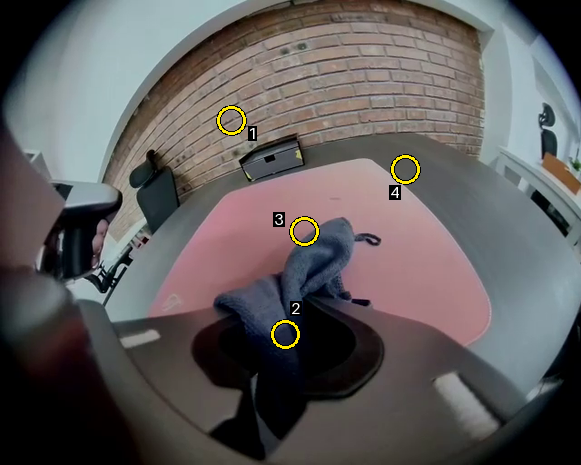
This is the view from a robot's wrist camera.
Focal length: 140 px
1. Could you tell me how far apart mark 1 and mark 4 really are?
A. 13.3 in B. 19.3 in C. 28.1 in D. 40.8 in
C
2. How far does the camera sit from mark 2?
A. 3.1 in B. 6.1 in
A
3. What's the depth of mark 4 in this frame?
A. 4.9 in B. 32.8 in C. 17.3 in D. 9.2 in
D
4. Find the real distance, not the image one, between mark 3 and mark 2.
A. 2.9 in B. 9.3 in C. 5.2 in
C
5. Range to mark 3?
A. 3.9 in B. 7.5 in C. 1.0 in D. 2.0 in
B
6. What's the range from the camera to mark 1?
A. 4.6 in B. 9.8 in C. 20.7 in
C
